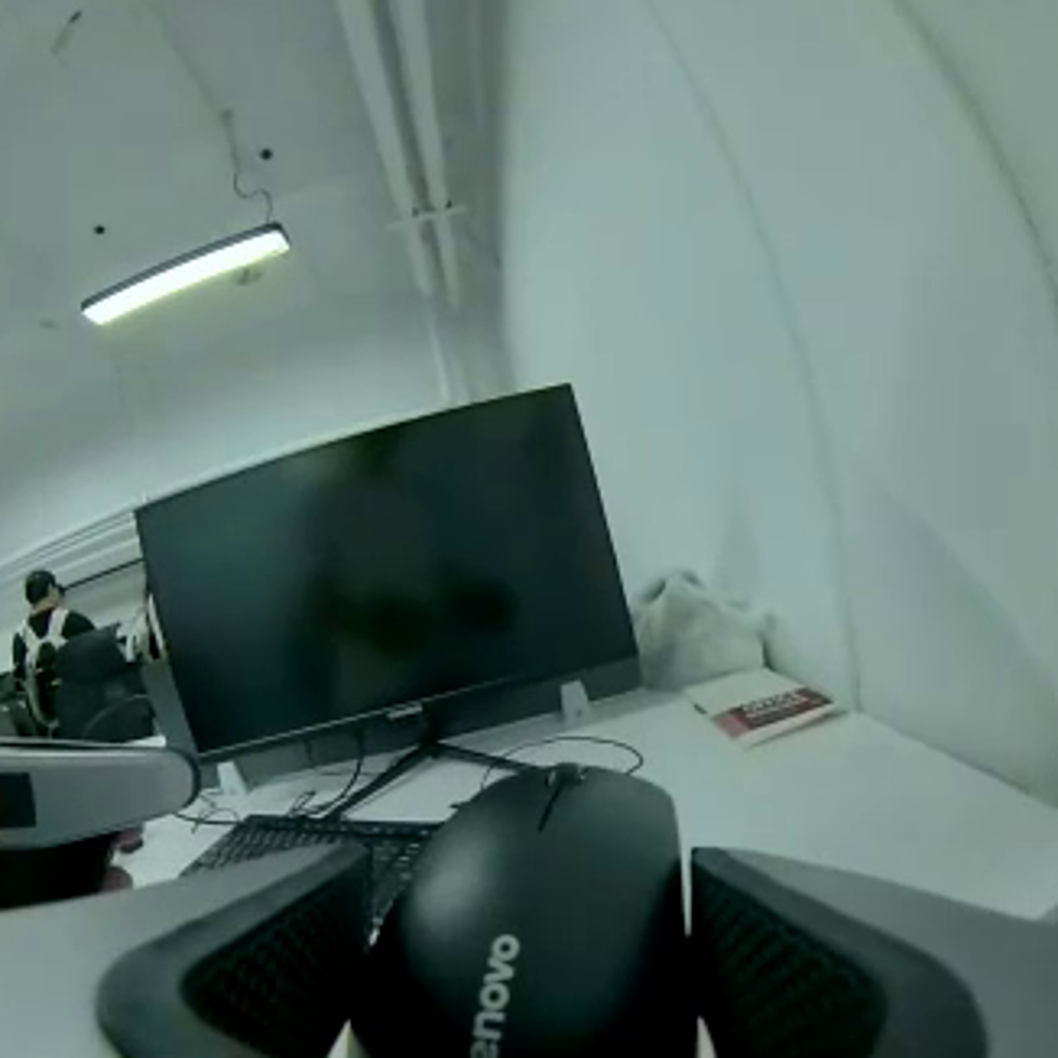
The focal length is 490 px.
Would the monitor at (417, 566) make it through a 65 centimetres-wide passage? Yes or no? yes
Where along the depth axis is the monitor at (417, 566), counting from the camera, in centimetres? 57.6
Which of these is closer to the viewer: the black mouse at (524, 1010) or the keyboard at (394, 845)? black mouse
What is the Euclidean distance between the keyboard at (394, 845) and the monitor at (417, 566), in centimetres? 31.0
